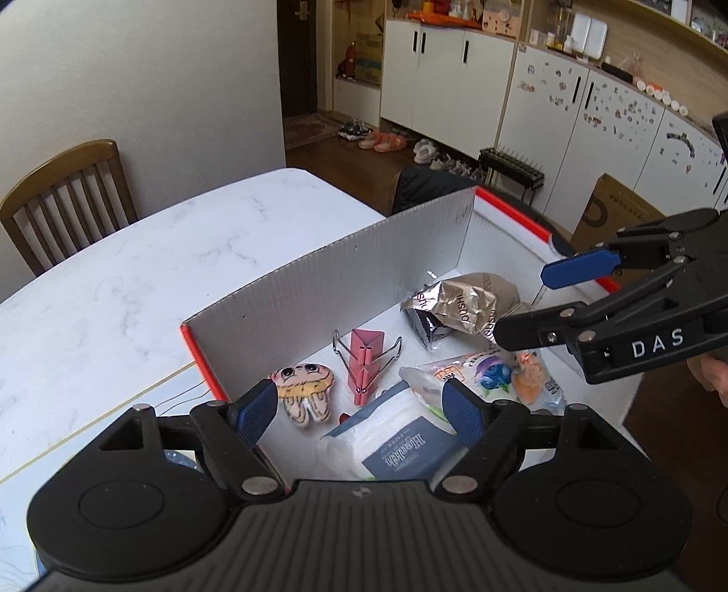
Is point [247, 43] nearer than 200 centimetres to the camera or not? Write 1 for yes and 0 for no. 1
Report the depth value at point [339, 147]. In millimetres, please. That's 2310 millimetres.
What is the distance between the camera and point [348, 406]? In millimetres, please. It's about 264 millimetres away.
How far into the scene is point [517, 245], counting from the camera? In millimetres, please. It's about 287 millimetres away.
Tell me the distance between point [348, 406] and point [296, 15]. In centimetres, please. Just about 300.1 centimetres.
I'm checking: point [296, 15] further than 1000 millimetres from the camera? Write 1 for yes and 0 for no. 1
